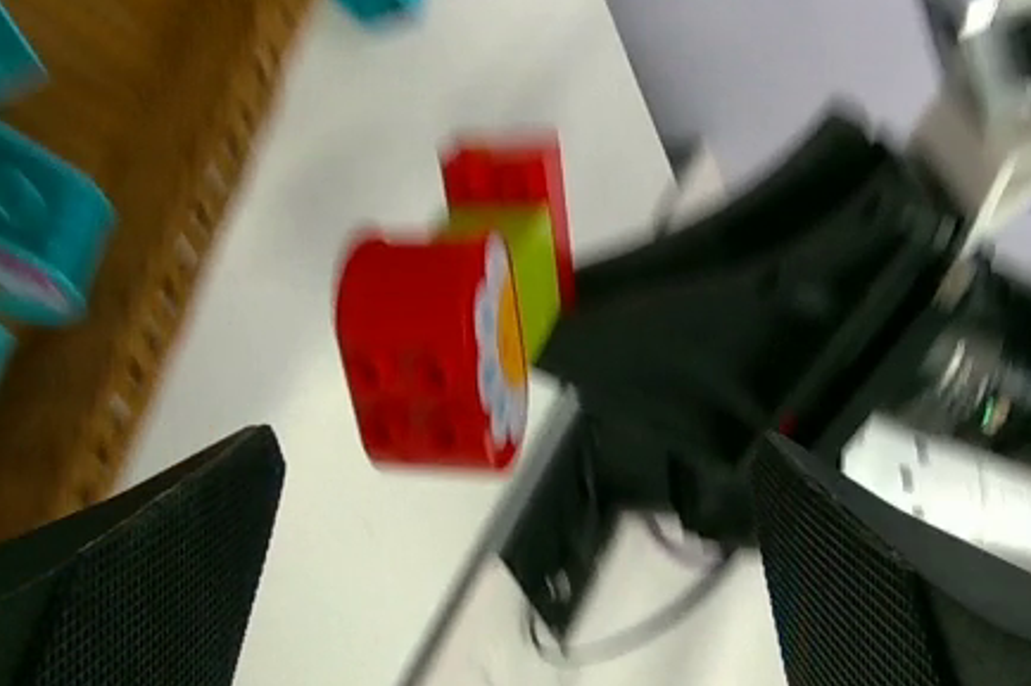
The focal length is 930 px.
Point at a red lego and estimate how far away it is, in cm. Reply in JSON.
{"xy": [426, 312], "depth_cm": 20.8}
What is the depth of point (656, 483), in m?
0.52
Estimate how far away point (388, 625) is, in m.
0.42
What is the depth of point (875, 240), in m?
0.24
